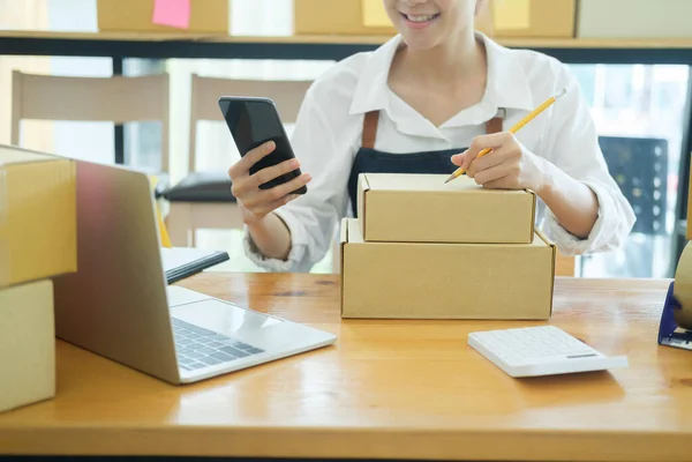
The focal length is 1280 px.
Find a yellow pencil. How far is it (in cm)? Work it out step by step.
Position in the image: (516, 128)
Opposite edges: (445, 183), (565, 89)
Size in pixels = √((565 − 445)² + (183 − 89)²) = 152 px
Actual size ≈ 18.1 cm
Depth = focal length × actual size / size in pixels = 1280 × 18.1 / 152 = 152.4 cm
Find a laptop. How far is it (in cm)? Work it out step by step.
Position in the image: (144, 299)
Opposite edges: (77, 232), (250, 366)
Size in pixels = √((250 − 77)² + (366 − 232)²) = 219 px
Actual size ≈ 21.7 cm
Depth = focal length × actual size / size in pixels = 1280 × 21.7 / 219 = 126.8 cm
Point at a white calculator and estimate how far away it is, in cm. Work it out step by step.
Position in the image: (540, 351)
Opposite edges: (468, 343), (627, 364)
Size in pixels = √((627 − 468)² + (364 − 343)²) = 160 px
Actual size ≈ 16.3 cm
Depth = focal length × actual size / size in pixels = 1280 × 16.3 / 160 = 130.4 cm
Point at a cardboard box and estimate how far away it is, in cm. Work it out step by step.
Position in the image: (444, 278)
Opposite edges: (343, 276), (553, 281)
Size in pixels = √((553 − 343)² + (281 − 276)²) = 210 px
Actual size ≈ 23.6 cm
Depth = focal length × actual size / size in pixels = 1280 × 23.6 / 210 = 143.8 cm
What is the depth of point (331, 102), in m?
2.04
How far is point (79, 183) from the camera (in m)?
1.25
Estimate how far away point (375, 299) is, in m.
1.44
